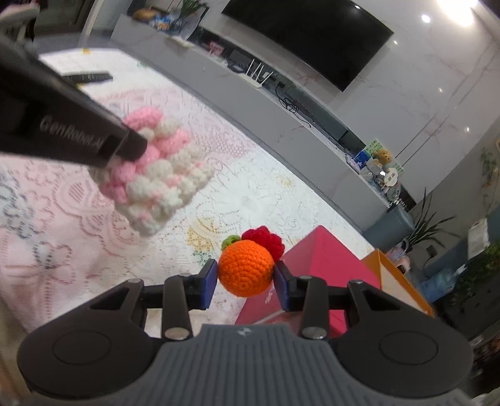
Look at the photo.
Suppose the dark wall-mounted television at pixel <334, 36> and the orange crocheted ball at pixel <245, 264> traded spots. Would the dark wall-mounted television at pixel <334, 36> then be farther from the camera than the orange crocheted ball at pixel <245, 264>?
no
A tight bounding box around the orange crocheted ball at pixel <245, 264> must grow to also include the dark wall-mounted television at pixel <334, 36>. Which side edge has to be pushed outward, the right or left one?
right
Would a gripper moving from the dark wall-mounted television at pixel <334, 36> to the orange crocheted ball at pixel <245, 264> need to go leftward in the frame?
yes
